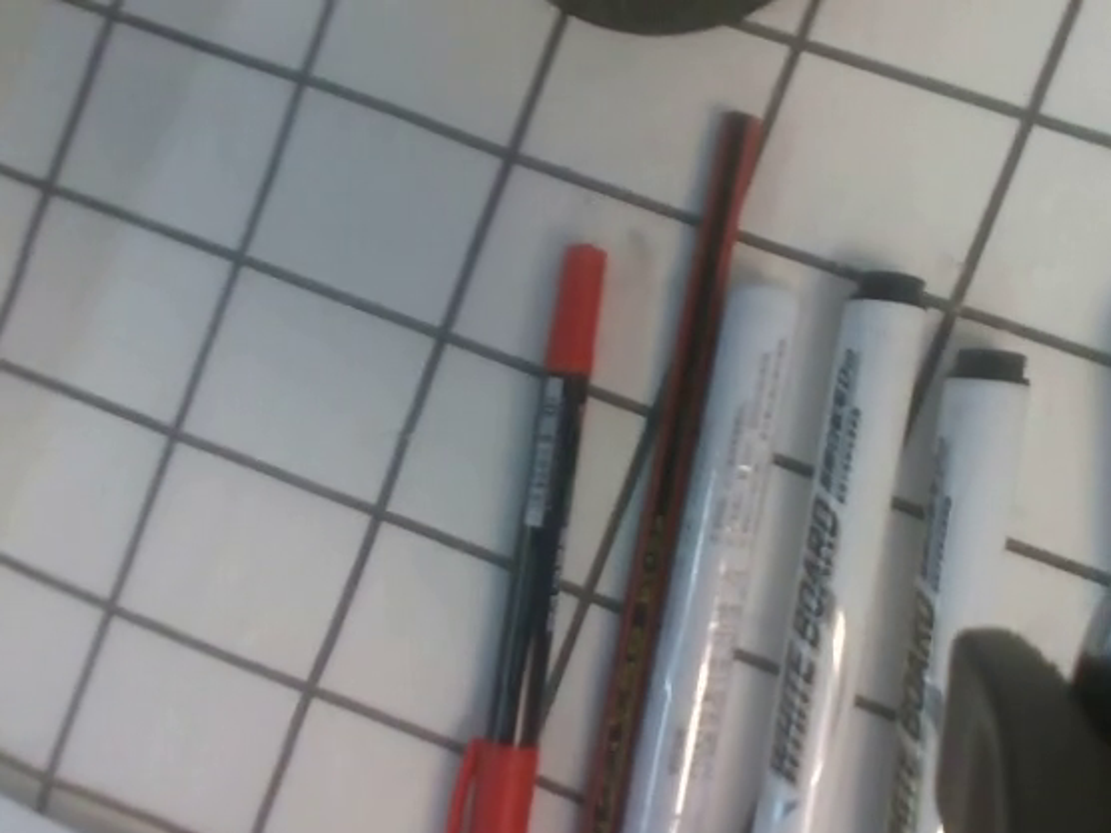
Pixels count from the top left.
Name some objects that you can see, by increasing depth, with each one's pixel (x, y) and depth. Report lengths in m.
1. black round object: [878, 286], 0.225 m
2. black round object: [1008, 366], 0.225 m

